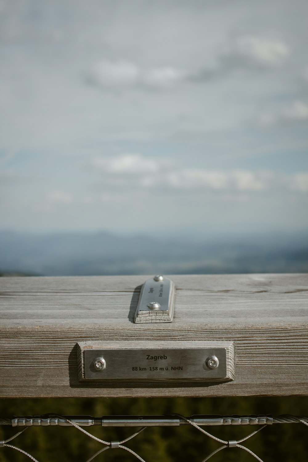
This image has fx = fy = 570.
<question>I'd like to know the distance between the silver nameplate near 156,362 and pixel 76,329.
1: 0.028 metres
2: 0.048 metres
3: 0.082 metres
4: 0.140 metres</question>
<answer>3</answer>
<question>What's the distance to pixel 69,351 from the camera position?
1: 0.995 metres
2: 0.538 metres
3: 0.291 metres</question>
<answer>2</answer>
<question>distance camera the silver nameplate near 156,362
1: 0.861 metres
2: 0.525 metres</question>
<answer>2</answer>
